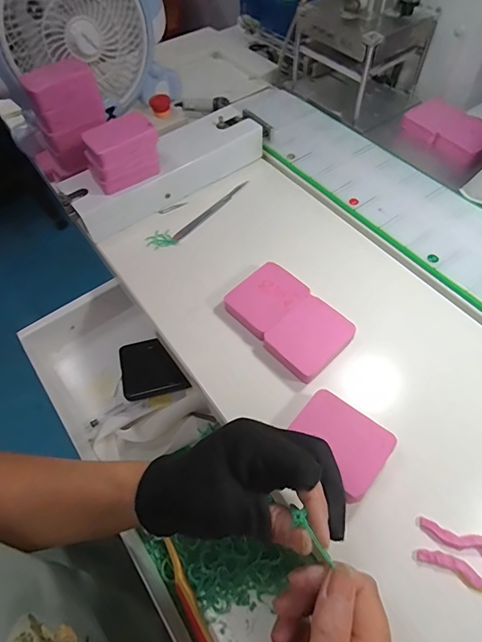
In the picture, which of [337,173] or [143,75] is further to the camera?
[143,75]

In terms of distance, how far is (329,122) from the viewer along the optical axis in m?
0.563

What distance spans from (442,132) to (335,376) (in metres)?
0.440

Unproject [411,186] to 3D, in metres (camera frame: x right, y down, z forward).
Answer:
(0.210, -0.166, 0.478)

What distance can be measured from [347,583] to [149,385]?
1.013ft

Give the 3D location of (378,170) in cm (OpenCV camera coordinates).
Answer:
(17.6, -19.3, 49.6)

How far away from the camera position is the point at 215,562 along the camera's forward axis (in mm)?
380

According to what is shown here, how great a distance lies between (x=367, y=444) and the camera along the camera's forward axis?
0.307 metres

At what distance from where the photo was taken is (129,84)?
0.566 metres

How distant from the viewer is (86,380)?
0.485 m

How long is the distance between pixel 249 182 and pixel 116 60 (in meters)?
0.256

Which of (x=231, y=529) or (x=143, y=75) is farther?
(x=143, y=75)

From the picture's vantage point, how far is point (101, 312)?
51.7cm

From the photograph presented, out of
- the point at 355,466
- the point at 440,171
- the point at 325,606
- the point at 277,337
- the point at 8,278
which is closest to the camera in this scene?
the point at 325,606

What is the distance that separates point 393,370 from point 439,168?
36.0cm

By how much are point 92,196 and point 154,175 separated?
0.243 feet

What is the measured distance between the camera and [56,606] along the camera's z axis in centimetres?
27.2

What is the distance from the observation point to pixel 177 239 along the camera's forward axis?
0.457 metres

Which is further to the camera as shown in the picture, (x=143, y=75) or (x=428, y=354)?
(x=428, y=354)

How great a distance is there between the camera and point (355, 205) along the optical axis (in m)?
0.468

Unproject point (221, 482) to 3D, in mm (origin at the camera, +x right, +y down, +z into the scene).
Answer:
(-12, 95, 236)

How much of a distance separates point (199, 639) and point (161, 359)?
10.68 inches

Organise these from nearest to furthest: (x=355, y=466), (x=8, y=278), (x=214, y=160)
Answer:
1. (x=355, y=466)
2. (x=214, y=160)
3. (x=8, y=278)
